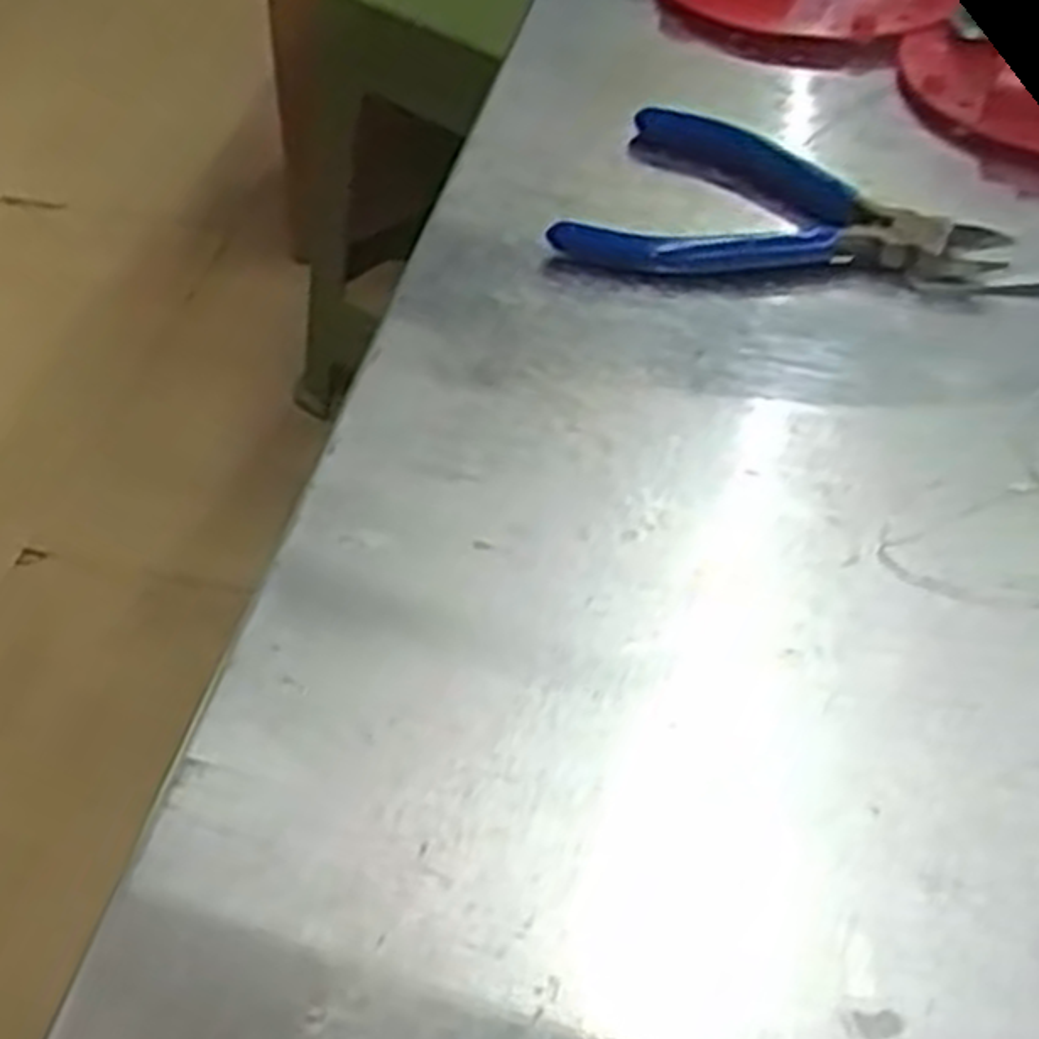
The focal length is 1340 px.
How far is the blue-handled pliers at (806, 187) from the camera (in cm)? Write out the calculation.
Edge pixels: (546, 233), (1012, 242)
Actual size across the line of sight ≈ 14.4 cm
Size in the image = √((1012 - 546)² + (242 - 233)²) = 466 px
Depth = focal length · actual size / size in the image = 1340 · 14.4 / 466 = 41.4 cm
